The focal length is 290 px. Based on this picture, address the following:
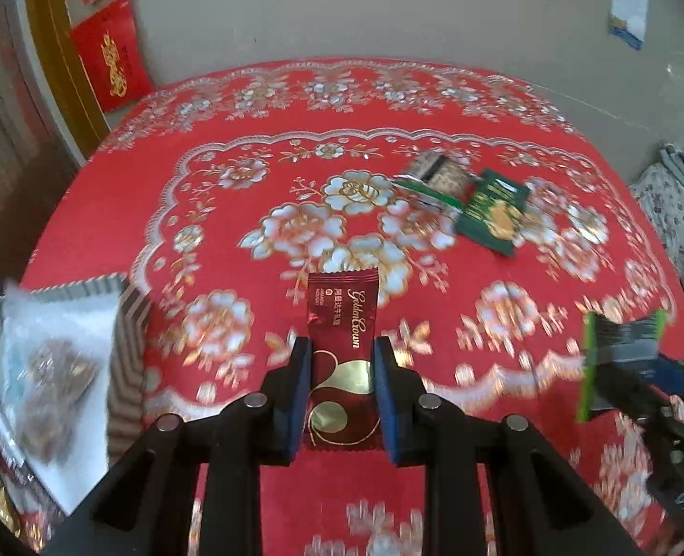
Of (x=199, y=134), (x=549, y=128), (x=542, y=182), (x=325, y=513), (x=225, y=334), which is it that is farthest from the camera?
(x=549, y=128)

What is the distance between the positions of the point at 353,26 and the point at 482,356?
22.16 inches

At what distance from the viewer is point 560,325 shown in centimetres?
17.0

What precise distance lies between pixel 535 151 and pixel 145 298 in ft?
1.424

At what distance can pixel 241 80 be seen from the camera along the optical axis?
1.256ft

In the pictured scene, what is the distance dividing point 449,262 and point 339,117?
8.58 inches

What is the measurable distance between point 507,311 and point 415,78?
1.318 feet

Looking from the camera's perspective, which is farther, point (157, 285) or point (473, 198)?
point (473, 198)

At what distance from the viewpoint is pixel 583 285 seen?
187mm

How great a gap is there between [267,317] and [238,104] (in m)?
0.316

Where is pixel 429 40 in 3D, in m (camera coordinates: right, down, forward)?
(0.172, -0.462, 0.410)

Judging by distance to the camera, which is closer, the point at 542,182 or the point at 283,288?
the point at 283,288

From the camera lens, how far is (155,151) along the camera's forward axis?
281mm

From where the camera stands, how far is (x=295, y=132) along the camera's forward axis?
0.283m

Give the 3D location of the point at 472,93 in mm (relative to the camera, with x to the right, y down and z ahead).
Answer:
(210, -295, 366)

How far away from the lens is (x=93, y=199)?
244mm

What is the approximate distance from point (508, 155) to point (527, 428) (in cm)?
31.3

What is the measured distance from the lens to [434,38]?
0.406 meters

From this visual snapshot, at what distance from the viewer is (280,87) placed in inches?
13.99

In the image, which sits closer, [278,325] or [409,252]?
[278,325]

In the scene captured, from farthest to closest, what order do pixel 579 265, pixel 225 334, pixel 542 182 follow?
1. pixel 542 182
2. pixel 579 265
3. pixel 225 334

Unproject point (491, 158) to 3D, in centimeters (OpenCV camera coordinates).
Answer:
(16.2, -12.9, 26.8)

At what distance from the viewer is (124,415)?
11.7 centimetres
